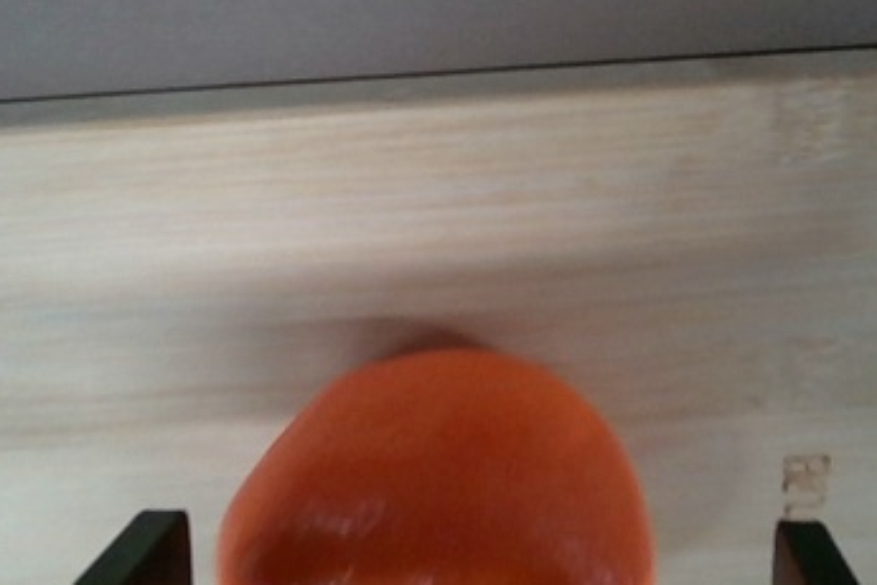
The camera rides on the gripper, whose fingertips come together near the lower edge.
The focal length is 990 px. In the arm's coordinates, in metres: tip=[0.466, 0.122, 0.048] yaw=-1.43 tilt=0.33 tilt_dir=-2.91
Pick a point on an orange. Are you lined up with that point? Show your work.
Orange: pixel (441, 565)
Spot straight below the gripper: (482, 574)
Offset right in the picture ≈ -0.006 m
Offset up in the picture ≈ 0.014 m
Picture right, in the arm's axes = (cos(yaw), sin(yaw)) = (cos(-1.43), sin(-1.43)) = (0.140, -0.990)
Picture up, in the arm's axes = (-sin(yaw), cos(yaw)) = (0.990, 0.140)
Move = offset right * picture right + offset up * picture up = -0.006 * (0.140, -0.990) + 0.014 * (0.990, 0.140) = (0.013, 0.008) m
Goal = tip + move = (0.466, 0.122) + (0.013, 0.008) = (0.479, 0.130) m
Distance to move = sqrt(0.013^2 + 0.008^2) = 0.015 m
Lined up (within 0.02 m)? 0.015 < 0.02, so yes
